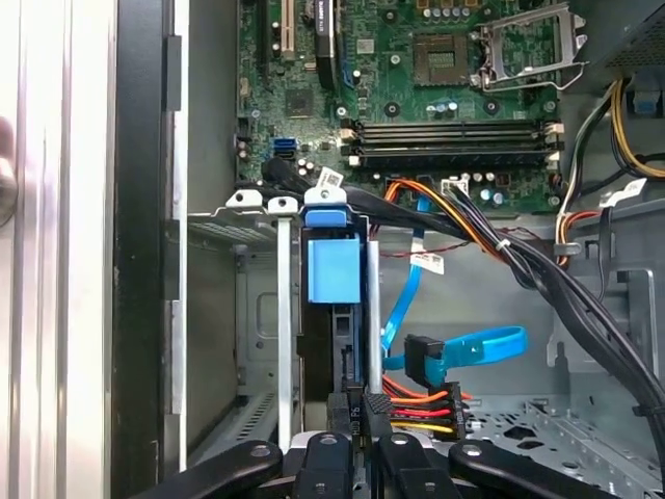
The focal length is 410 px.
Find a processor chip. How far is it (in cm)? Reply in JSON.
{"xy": [440, 54], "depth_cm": 31.4}
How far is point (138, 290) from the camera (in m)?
0.157
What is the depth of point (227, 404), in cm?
27.7
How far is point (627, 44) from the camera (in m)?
0.251
